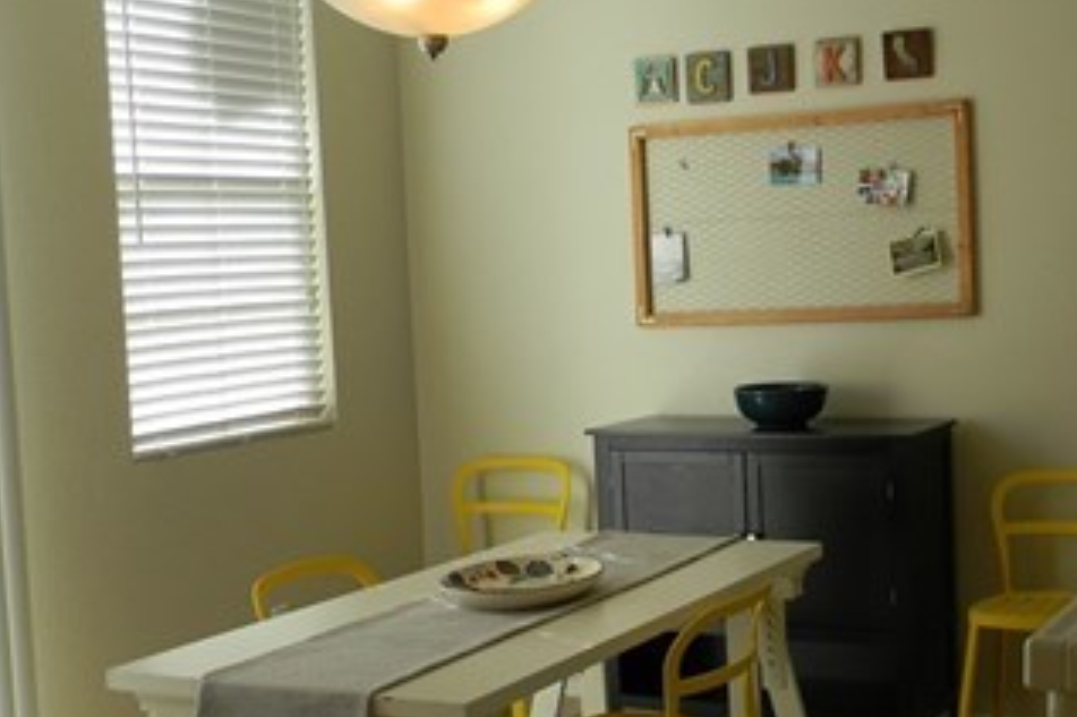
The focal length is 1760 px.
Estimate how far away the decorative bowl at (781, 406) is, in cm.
500.3
